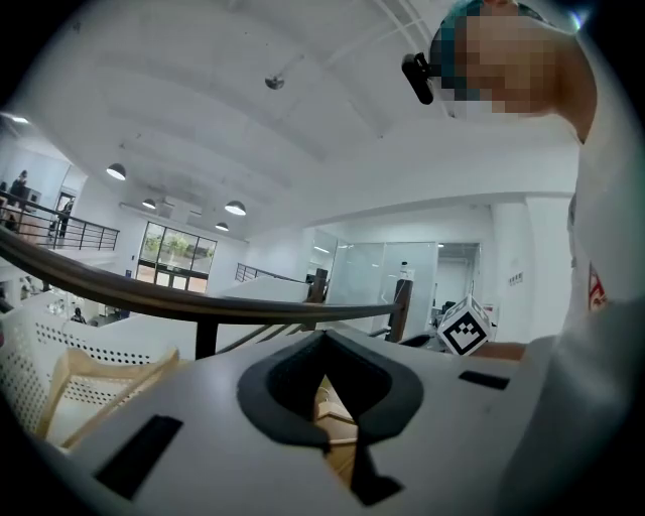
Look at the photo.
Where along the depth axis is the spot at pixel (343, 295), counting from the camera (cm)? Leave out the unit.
434.7
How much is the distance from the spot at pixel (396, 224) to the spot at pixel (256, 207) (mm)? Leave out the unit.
4778
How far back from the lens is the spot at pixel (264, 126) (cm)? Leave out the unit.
226.5
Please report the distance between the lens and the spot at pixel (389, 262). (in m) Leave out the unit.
3.600
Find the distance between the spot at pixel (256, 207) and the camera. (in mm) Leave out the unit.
5292
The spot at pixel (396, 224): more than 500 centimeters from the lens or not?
no
